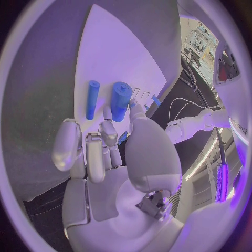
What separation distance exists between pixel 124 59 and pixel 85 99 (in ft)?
0.25

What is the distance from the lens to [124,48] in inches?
3.03

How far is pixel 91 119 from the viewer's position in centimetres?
10.6

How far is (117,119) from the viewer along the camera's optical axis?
0.448ft

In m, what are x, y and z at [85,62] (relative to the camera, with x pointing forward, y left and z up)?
(0.060, 0.042, 0.056)

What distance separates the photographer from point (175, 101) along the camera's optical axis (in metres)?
0.61

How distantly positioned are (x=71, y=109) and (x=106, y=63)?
72 mm

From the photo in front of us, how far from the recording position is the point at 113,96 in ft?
0.37

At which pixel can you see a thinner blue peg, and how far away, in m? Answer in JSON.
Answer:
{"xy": [92, 99], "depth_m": 0.084}

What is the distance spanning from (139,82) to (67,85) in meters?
0.15

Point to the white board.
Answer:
[104,47]

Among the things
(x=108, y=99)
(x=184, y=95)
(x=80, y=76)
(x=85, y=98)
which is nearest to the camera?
(x=80, y=76)

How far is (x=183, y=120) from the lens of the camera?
31.3cm

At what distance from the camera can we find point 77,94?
0.258 feet

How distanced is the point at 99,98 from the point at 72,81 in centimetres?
5.3

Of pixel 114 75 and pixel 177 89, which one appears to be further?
pixel 177 89

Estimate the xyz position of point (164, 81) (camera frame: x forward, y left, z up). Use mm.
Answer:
(285, -200, 172)

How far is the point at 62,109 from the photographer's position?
76 mm

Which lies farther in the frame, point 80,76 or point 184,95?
point 184,95

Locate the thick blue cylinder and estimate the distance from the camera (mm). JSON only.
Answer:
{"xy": [120, 100], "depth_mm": 109}
